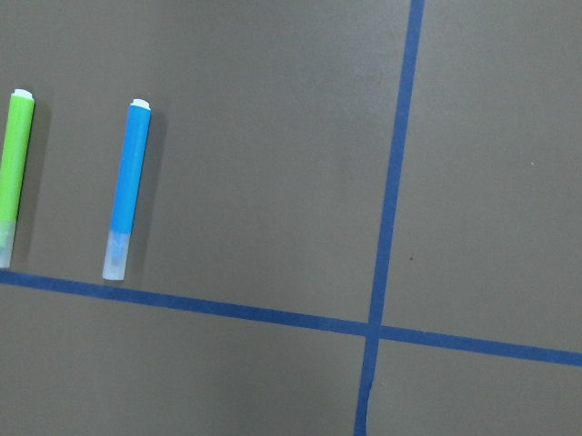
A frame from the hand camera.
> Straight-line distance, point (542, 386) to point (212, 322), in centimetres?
about 25.1 centimetres
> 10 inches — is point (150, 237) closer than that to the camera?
no
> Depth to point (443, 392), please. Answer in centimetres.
about 31.3 centimetres
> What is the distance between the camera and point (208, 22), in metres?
about 0.323 metres
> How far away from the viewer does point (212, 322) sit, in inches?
about 12.5 inches
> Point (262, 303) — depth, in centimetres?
about 31.7 centimetres
